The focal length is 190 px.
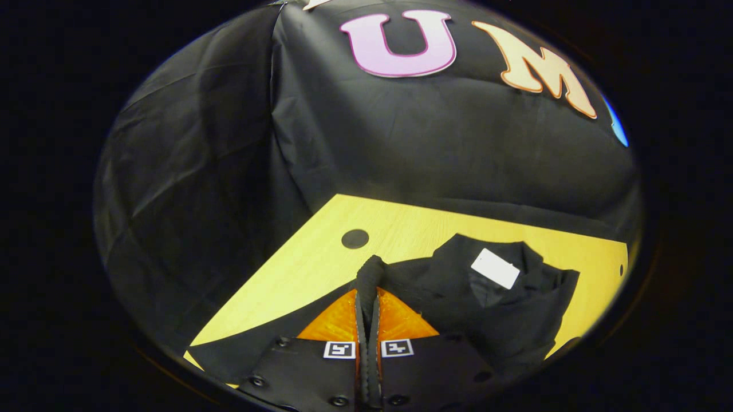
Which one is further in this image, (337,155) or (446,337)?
(337,155)

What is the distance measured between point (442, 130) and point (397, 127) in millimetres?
123

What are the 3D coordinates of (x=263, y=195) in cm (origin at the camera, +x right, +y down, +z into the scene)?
(-38.3, -12.5, 65.5)

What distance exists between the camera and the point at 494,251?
258mm

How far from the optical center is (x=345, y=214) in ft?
1.349

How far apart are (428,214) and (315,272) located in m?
0.255

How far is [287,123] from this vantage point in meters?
0.543

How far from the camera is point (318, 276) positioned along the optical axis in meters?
0.281

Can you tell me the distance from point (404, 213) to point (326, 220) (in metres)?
0.168

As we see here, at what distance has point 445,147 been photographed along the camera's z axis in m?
0.415

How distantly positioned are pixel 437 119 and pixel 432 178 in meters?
0.187

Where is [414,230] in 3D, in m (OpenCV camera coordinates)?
(0.100, 0.013, 0.345)

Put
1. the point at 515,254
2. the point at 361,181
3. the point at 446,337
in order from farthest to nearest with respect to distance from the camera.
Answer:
the point at 361,181
the point at 515,254
the point at 446,337

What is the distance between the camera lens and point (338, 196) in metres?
0.475

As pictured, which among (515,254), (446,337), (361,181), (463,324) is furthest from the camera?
(361,181)

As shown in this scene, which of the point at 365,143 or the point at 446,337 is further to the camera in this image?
the point at 365,143

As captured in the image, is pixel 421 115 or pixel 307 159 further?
pixel 307 159

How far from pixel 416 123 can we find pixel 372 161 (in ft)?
0.604

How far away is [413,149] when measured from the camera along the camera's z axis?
18.09 inches

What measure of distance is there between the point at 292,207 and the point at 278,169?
0.614ft

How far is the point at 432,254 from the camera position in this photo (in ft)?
0.952

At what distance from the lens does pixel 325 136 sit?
0.532m

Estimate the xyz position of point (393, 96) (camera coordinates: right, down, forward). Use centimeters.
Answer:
(8.2, -37.1, 37.7)
